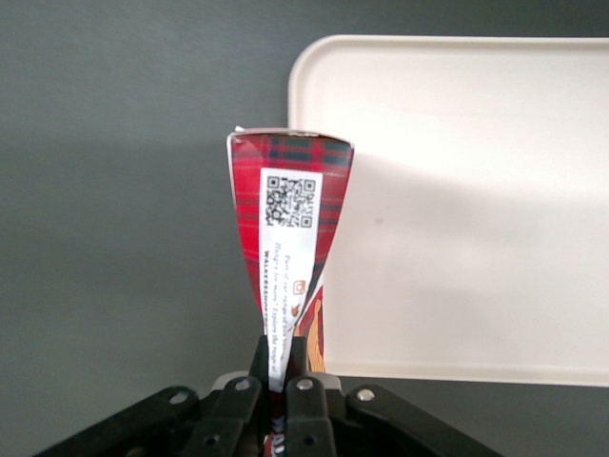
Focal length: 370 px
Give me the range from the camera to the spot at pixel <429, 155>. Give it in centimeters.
27.3 cm.
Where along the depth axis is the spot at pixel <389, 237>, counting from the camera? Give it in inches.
11.5 in.
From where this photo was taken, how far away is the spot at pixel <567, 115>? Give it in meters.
0.261 m.
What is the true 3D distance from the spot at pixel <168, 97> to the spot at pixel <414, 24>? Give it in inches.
7.1 in.
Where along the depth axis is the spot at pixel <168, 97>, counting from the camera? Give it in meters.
0.271 m.
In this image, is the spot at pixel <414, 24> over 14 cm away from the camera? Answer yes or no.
Yes.
